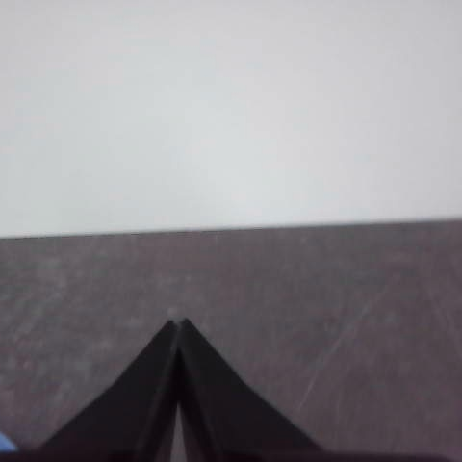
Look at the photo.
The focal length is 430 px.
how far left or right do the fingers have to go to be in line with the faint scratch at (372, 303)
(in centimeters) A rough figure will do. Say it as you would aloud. Right twenty-two centimetres.
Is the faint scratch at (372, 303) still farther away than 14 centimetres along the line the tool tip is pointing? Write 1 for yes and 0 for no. 1
